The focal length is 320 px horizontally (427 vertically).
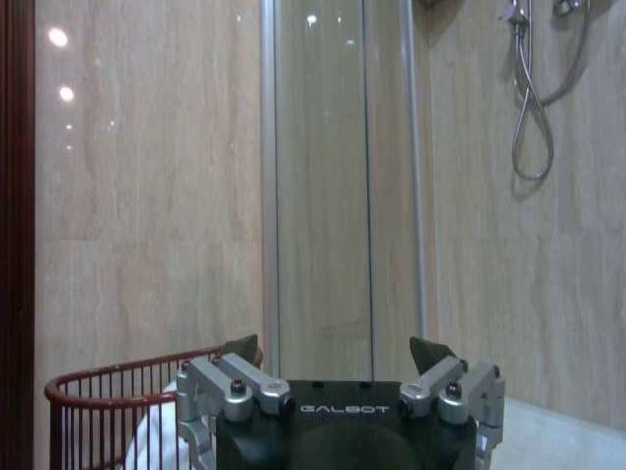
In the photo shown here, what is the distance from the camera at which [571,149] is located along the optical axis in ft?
3.467

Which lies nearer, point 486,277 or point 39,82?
point 39,82

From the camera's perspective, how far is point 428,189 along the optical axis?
1.233 m

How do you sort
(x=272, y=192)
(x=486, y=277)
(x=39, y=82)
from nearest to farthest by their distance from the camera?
(x=39, y=82), (x=272, y=192), (x=486, y=277)

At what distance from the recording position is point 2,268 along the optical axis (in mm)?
624

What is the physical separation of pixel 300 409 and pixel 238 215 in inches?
30.04

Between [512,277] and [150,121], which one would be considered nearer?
[150,121]

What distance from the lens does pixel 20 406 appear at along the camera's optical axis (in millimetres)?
625

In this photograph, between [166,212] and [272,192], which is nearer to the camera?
[166,212]

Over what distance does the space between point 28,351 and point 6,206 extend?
0.212 m

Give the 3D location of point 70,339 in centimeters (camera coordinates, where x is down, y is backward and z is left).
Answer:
(16.2, -67.2, 50.2)

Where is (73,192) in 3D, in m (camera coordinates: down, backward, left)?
(-0.068, -0.688, 0.507)

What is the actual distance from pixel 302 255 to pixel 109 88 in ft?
1.774

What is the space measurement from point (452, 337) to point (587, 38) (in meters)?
0.910

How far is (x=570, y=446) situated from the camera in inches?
36.78

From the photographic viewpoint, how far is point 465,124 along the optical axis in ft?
4.383

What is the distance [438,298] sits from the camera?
4.393ft

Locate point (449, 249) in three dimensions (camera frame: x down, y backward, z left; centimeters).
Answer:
(4.5, -136.1, -58.2)

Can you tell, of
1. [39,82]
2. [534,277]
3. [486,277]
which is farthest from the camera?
[486,277]

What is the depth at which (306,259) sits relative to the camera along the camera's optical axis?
877 mm

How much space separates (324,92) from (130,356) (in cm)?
65.6

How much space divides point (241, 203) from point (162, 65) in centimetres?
31.4

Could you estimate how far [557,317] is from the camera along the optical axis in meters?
1.067
